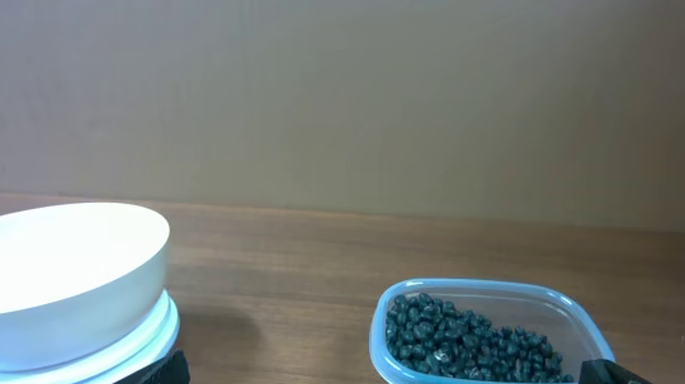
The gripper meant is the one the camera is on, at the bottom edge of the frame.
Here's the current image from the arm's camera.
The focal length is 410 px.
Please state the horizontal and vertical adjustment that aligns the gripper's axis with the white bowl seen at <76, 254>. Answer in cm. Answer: 28.4 left / 10.3 down
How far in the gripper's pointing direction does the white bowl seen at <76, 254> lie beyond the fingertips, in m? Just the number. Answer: 0.250
